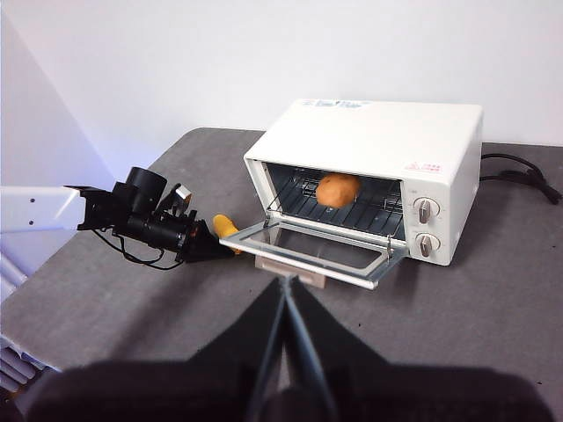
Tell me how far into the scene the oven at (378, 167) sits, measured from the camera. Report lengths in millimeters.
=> 590mm
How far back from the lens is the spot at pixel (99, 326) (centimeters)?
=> 76.3cm
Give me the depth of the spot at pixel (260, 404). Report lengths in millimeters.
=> 82mm
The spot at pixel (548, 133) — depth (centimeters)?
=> 82.0cm
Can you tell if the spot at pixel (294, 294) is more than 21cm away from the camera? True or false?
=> false
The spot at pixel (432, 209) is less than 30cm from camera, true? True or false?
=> false
